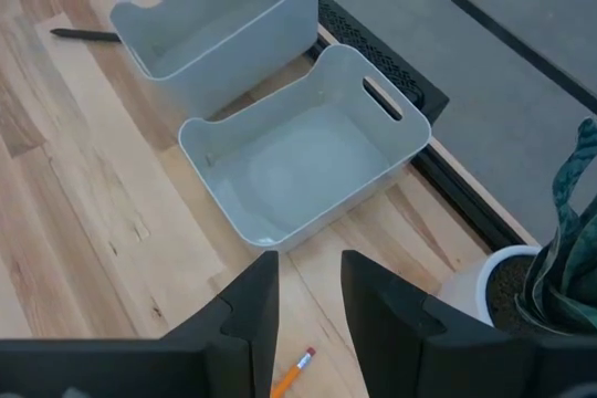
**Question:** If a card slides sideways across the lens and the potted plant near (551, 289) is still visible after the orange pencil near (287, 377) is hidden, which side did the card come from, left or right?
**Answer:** left

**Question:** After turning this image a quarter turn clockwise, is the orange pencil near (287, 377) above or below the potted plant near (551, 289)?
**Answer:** above

